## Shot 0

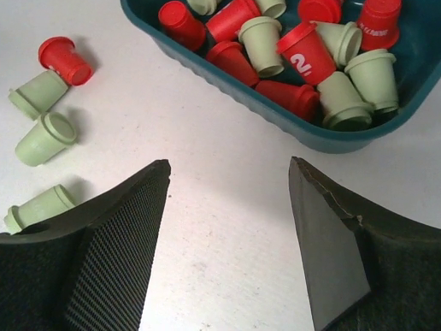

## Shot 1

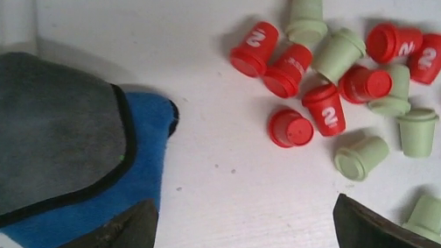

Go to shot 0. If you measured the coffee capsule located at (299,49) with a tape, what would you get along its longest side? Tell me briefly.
I'd put the coffee capsule located at (299,49) at 4.4 centimeters.
